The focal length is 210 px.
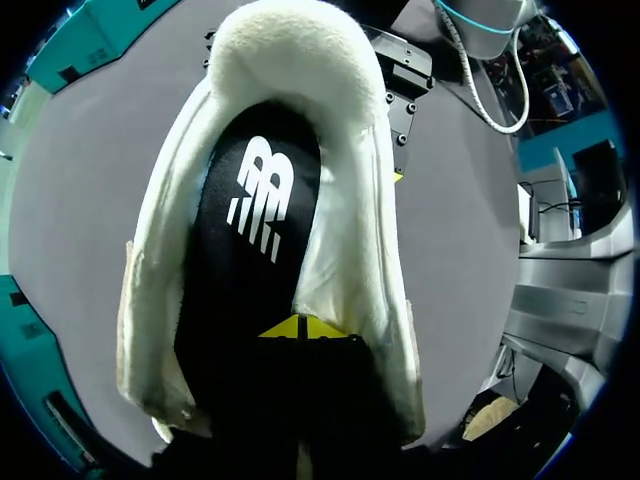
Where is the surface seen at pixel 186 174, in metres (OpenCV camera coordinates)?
(-0.047, -0.024, 0.066)

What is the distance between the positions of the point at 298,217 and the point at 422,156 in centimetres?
13.8

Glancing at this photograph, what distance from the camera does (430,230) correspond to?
163mm

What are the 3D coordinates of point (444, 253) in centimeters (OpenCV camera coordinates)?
(11.9, 1.3, 16.5)

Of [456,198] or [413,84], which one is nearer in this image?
[413,84]

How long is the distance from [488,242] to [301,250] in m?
0.215

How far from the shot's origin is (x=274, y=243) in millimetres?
103

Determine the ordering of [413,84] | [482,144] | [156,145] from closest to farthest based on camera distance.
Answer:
[413,84]
[156,145]
[482,144]

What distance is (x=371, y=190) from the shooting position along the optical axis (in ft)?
0.216

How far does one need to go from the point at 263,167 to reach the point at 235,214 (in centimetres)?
2.6

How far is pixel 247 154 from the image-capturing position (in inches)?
3.60

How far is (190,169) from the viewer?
0.219ft

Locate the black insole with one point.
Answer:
[250,219]

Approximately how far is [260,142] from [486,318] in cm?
28.6

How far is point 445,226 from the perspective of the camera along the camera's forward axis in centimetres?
16.6

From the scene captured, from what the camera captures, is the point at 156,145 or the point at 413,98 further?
the point at 156,145

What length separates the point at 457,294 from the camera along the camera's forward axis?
0.167 m

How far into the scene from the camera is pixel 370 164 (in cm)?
6.4
